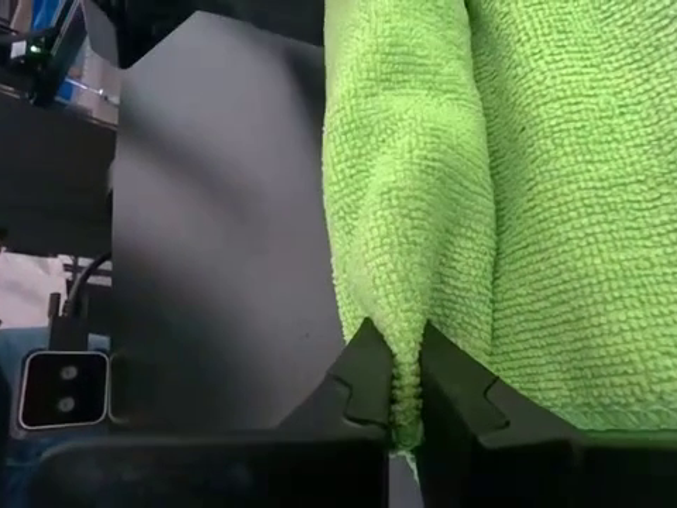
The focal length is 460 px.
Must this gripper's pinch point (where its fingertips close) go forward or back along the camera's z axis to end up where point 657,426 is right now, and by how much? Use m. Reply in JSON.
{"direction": "back", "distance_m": 0.021}

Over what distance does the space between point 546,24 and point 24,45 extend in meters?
0.605

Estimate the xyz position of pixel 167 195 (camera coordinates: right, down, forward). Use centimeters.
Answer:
(-10.3, -3.5, 28.0)

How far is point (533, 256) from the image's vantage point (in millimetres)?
109

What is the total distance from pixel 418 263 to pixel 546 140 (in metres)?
0.049

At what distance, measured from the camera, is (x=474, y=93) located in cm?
12.2

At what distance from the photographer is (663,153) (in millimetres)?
96

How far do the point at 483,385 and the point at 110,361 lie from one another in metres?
0.281

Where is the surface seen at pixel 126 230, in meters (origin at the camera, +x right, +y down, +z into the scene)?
(-0.145, -0.016, 0.320)

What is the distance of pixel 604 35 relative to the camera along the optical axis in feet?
0.360

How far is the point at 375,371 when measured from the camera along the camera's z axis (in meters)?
0.075

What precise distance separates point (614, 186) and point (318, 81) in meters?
0.124

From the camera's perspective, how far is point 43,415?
0.260 m

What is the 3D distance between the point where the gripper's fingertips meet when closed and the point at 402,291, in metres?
0.019

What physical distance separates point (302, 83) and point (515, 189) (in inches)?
4.44

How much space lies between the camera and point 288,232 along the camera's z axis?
184 mm

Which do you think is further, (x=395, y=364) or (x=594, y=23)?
(x=594, y=23)

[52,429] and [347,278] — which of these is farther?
[52,429]

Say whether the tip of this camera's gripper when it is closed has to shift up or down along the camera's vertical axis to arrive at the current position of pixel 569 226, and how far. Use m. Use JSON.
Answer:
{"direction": "up", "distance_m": 0.025}

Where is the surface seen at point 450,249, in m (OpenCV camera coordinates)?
(0.026, -0.001, 0.106)

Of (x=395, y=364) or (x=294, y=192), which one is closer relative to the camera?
(x=395, y=364)

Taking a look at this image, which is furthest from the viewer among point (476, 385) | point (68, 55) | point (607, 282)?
point (68, 55)

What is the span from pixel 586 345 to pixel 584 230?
2.6 centimetres

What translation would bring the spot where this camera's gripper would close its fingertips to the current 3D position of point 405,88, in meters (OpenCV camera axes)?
(0.001, -0.061, 0.007)

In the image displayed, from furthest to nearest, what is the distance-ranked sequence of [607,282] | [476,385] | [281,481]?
[607,282], [476,385], [281,481]

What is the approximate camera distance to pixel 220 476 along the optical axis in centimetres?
3.5

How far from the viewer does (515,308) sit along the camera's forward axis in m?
0.112
